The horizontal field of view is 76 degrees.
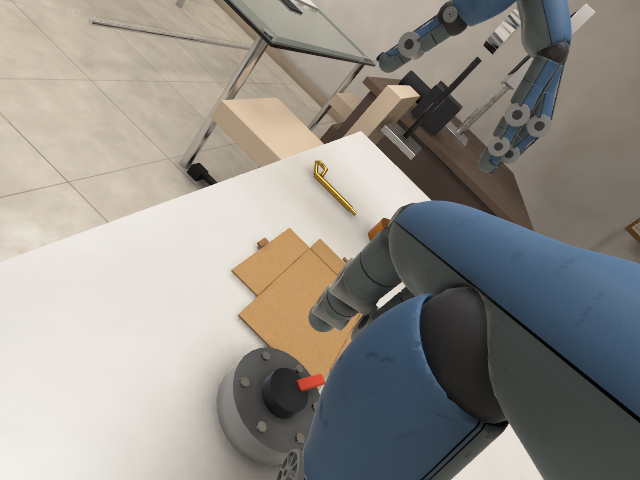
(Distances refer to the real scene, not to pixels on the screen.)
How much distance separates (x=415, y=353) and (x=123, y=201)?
1548 millimetres

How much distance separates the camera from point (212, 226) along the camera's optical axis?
0.47m

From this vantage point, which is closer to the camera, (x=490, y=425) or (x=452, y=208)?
(x=490, y=425)

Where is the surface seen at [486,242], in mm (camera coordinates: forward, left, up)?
(124, -51, -1)

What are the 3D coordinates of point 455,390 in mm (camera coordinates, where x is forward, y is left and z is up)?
(106, -35, -39)

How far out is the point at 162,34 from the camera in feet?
7.07

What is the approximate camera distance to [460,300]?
114mm

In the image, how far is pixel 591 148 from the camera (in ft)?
10.56

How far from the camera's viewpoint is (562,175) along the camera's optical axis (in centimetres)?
335.0

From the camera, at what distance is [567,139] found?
3255mm

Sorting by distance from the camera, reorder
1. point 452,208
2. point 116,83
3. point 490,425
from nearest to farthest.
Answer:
point 490,425
point 452,208
point 116,83

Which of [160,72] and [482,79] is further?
[482,79]

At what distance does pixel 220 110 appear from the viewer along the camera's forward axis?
144.3 cm

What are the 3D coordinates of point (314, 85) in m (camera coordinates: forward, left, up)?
(3.823, 0.052, 1.453)

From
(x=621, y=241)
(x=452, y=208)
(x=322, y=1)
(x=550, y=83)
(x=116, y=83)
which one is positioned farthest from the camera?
(x=322, y=1)

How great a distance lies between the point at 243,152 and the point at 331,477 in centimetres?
226.8

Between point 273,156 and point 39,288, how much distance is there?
1.18 metres

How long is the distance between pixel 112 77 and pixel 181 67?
62.9 cm

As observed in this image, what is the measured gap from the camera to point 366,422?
0.12 meters

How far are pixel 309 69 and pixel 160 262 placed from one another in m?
3.77

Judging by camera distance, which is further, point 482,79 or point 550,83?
point 482,79

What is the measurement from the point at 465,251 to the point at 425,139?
1.84 m

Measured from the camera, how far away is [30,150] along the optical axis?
1347 mm
